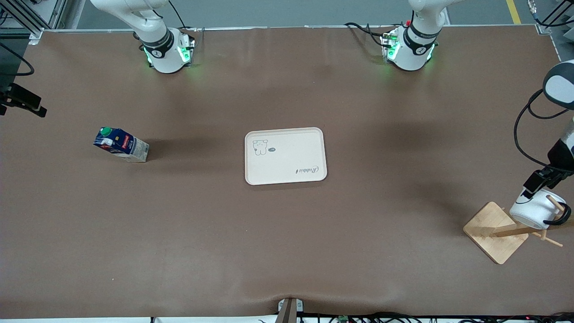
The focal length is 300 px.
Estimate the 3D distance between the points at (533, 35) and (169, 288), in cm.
182.9
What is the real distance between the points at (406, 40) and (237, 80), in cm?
70.1
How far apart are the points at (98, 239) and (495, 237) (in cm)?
137.6
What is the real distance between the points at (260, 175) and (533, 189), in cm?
80.1
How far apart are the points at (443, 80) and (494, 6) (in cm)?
183.4
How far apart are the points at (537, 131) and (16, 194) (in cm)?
201.3
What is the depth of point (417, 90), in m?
1.225
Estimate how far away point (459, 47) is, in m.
1.308
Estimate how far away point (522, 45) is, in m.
1.309
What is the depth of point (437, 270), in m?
0.985
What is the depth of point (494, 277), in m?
0.971
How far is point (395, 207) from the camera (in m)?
1.063
